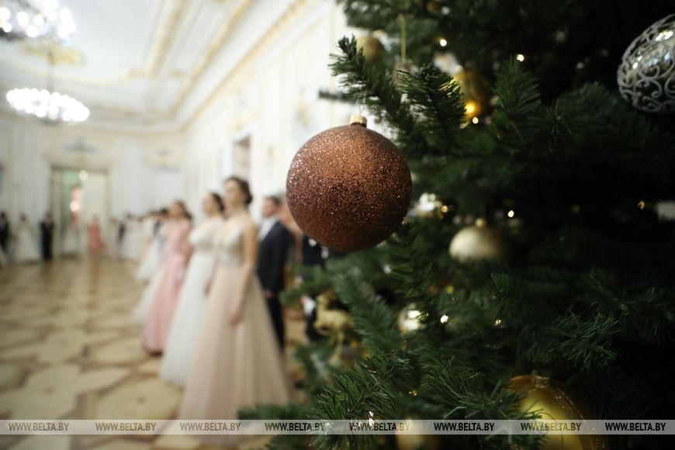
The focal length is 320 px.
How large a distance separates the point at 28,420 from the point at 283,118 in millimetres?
4789

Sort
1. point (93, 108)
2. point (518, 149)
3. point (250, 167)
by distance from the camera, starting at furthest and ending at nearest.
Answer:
point (93, 108)
point (250, 167)
point (518, 149)

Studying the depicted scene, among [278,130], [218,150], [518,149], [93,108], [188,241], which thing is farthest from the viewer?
[93,108]

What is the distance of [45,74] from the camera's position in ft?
27.9

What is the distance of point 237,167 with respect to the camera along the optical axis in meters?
6.89

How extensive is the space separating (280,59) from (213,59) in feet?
9.81

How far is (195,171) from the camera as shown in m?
10.2

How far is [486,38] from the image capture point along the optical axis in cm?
77

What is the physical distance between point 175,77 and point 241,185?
309 inches

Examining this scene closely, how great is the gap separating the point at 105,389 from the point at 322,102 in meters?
3.52

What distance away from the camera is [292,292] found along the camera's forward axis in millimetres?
1001

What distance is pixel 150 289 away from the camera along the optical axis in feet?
13.5

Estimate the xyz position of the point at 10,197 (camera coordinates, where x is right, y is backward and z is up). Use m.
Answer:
(-10.02, -9.82, 0.84)

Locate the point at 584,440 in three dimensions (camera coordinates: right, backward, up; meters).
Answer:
(0.34, -0.44, -0.29)

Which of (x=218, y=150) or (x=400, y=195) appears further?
(x=218, y=150)

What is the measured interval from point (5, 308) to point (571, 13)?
6.37m

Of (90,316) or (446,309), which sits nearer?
(446,309)

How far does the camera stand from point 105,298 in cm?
529

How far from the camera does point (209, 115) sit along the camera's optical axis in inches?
342

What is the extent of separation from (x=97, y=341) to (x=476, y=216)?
389cm

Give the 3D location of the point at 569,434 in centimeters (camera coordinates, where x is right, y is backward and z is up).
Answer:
(31, -43, -28)

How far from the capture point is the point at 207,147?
8953mm

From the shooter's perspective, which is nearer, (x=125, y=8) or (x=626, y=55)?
(x=626, y=55)
